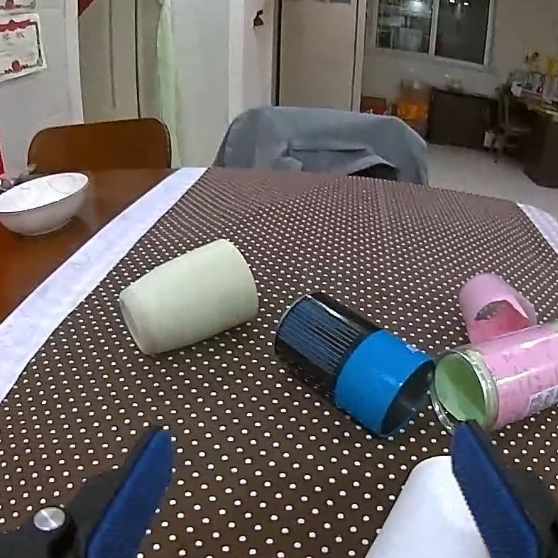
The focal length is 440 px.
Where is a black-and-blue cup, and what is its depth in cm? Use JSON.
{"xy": [367, 370], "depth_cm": 28.0}
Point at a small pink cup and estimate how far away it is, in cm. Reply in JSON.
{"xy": [493, 309], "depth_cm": 35.7}
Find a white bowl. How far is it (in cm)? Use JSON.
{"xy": [31, 209], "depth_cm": 51.6}
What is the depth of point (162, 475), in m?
0.104
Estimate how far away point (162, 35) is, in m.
1.856
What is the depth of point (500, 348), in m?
0.287
